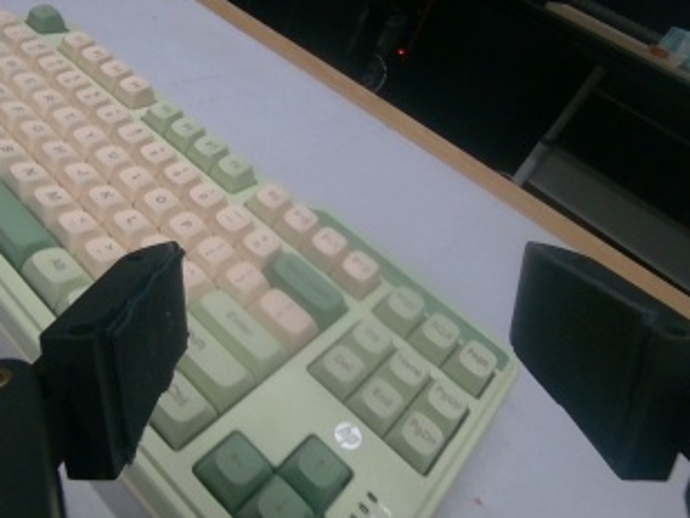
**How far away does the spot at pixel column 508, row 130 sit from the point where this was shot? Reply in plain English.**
I'd estimate 160.3 cm.

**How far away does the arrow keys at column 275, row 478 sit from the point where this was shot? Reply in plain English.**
I'd estimate 15.2 cm.

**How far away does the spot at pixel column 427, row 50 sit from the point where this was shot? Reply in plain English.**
I'd estimate 169.2 cm.

